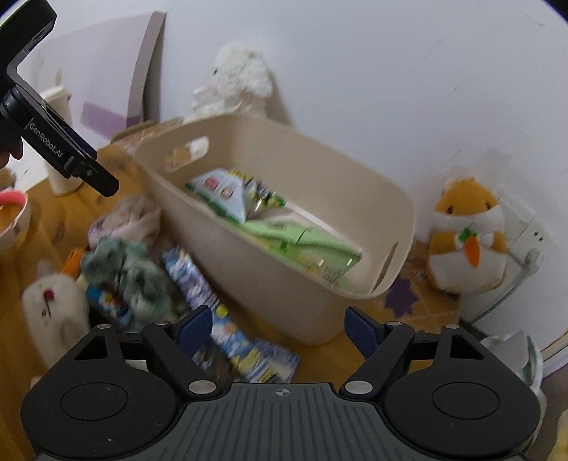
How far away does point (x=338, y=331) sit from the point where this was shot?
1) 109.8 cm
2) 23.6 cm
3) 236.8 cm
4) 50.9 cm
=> 2) 23.6 cm
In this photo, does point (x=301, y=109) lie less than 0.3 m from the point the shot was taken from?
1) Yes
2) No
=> 2) No
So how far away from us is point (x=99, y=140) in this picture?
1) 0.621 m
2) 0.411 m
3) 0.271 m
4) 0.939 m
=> 1) 0.621 m
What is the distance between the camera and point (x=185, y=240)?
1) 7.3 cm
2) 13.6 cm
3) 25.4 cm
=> 3) 25.4 cm
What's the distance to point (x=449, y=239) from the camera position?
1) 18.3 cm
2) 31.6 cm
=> 2) 31.6 cm
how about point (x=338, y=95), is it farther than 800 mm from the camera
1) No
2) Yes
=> 1) No
